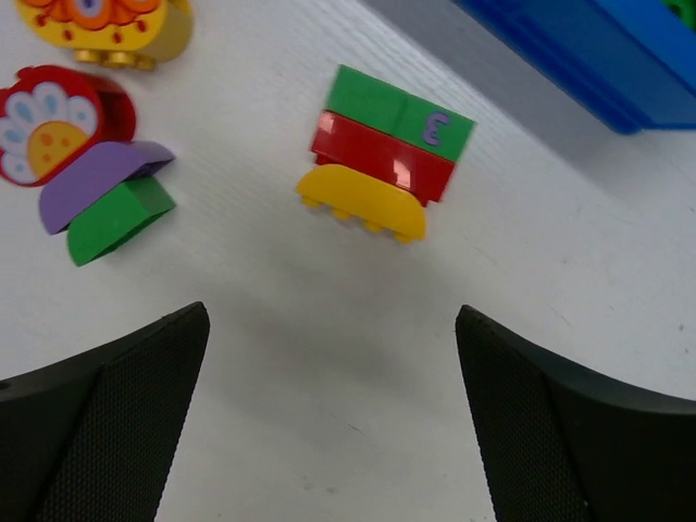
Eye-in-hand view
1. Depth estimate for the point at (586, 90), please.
19.6 centimeters.
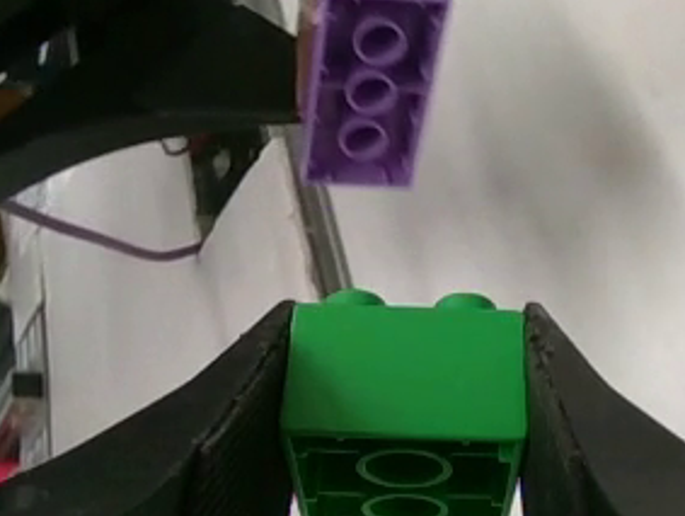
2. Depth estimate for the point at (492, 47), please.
42.5 centimeters.
